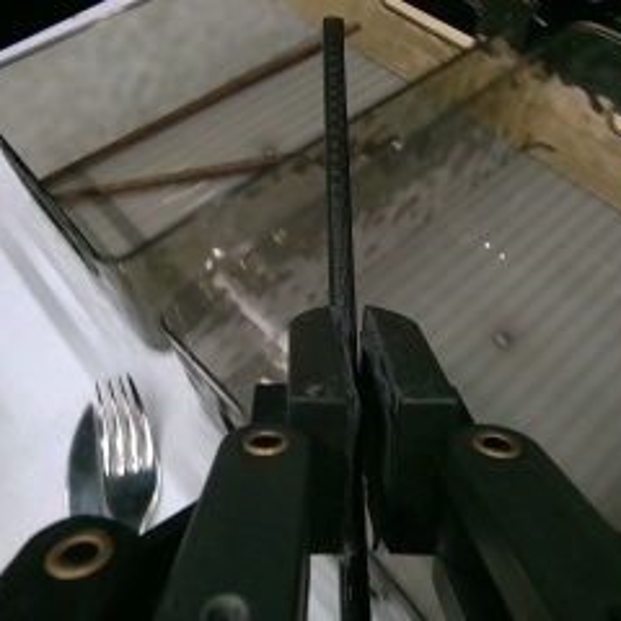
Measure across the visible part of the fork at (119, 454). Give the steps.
Physical span ≈ 2.5 cm
Edges: (98, 458), (154, 450)
Apparent span = √((154 − 98)² + (458 − 450)²) = 57 px
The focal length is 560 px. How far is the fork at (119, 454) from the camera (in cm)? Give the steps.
Depth = focal length × physical span ÷ apparent span = 560 × 2.5 ÷ 57 = 24.6 cm
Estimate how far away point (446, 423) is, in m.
0.071
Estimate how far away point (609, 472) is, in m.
0.232
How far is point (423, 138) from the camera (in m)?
0.248
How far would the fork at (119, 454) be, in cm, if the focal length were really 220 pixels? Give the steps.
Depth = focal length × physical span ÷ apparent span = 220 × 2.5 ÷ 57 = 9.6 cm
